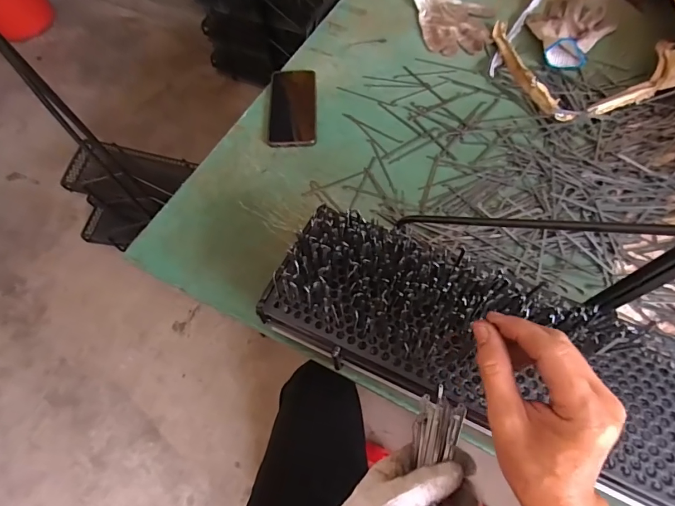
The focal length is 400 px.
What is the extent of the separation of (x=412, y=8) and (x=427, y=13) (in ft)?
0.116

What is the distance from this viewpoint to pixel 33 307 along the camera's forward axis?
3.994 feet

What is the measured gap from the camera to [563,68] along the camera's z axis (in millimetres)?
689

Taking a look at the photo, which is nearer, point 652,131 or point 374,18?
point 652,131

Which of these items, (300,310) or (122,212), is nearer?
(300,310)

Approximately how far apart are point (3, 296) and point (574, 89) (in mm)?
1570

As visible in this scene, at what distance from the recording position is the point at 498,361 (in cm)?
25.1

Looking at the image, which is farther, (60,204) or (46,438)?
(60,204)

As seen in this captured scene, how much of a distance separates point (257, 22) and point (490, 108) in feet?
3.308

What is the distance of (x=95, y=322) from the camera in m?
1.170

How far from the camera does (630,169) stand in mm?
575

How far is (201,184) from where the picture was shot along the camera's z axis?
590 mm

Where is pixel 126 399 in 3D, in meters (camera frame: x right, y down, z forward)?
(-0.549, 0.382, 1.041)

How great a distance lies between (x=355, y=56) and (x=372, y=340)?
0.550 metres

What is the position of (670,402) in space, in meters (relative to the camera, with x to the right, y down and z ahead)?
(0.291, 0.131, 0.349)

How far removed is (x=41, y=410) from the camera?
104.4 cm

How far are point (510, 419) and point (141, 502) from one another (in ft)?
3.349

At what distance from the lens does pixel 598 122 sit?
24.38 inches

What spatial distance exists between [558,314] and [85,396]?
45.88 inches

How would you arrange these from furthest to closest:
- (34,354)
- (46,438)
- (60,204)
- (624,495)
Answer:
(60,204), (34,354), (46,438), (624,495)

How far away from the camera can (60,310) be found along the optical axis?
1201mm

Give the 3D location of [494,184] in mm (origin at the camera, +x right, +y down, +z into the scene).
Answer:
(226, -99, 575)

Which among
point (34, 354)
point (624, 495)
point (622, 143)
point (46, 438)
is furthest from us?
point (34, 354)
